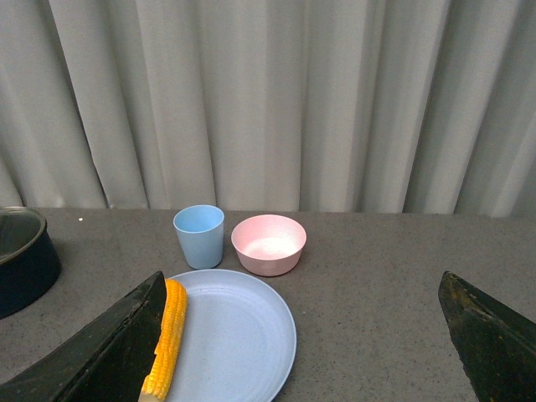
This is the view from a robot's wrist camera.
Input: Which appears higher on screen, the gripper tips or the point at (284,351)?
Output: The gripper tips are higher in the picture.
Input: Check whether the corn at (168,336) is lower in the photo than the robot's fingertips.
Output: Yes.
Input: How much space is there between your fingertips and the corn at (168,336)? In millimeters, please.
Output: I'd put it at 331 mm.
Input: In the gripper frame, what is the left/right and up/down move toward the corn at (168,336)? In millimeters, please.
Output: Go 123 mm to the left and 251 mm down.
